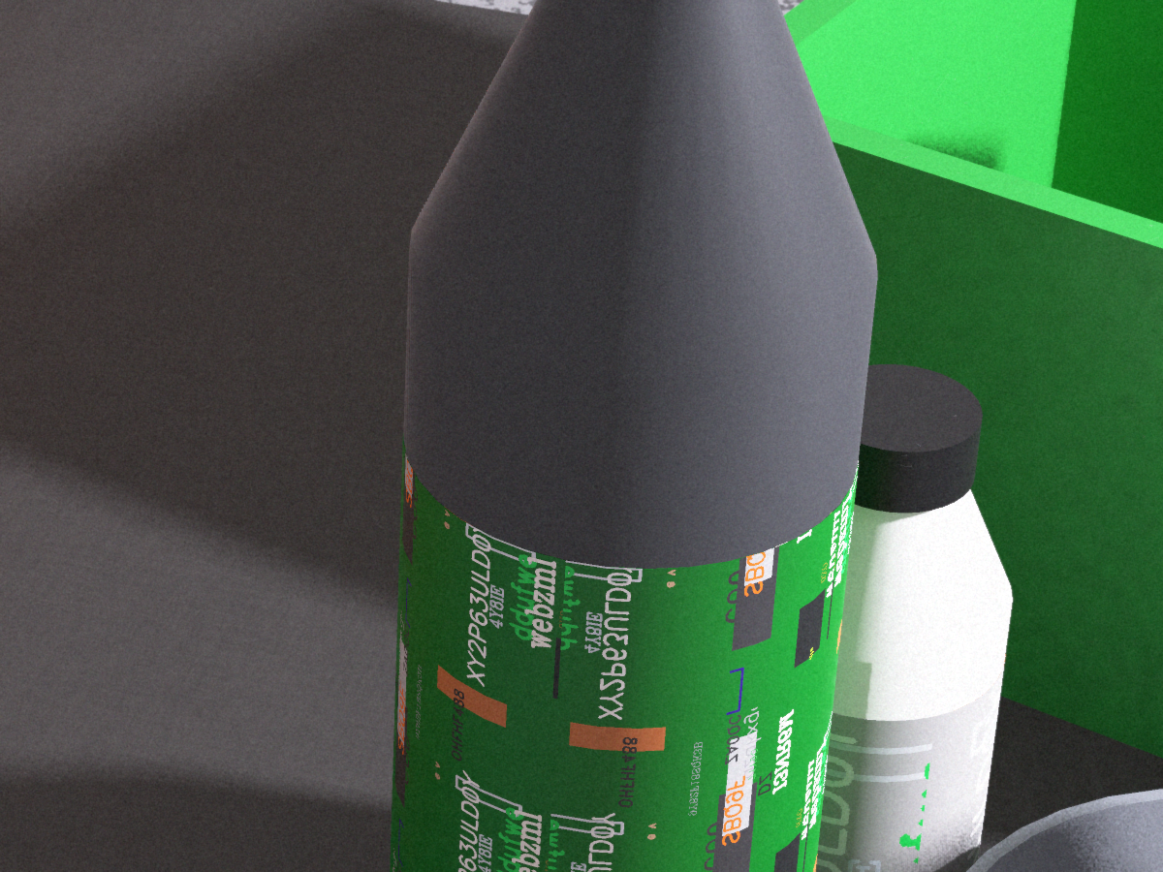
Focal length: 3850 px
Input: what depth is the spot at x=392, y=695 at
(Unit: centimetres) Roughly is fine.
Output: 83 cm.
Input: the depth at the spot at x=948, y=680 in centimetres? Roughly is fine.
Output: 70 cm.
Input: How much extra distance from the camera does the spot at x=1153, y=539 have compared with the spot at x=735, y=492 in centimetres? Roughly is fine.
Output: 20 cm.
Input: Which one's nearer, the spot at x=735, y=734 or the spot at x=1131, y=559?
Output: The spot at x=735, y=734.
Input: How far does the camera sit from the spot at x=245, y=202 in centimetres? Roughly is fine.
Output: 101 cm.
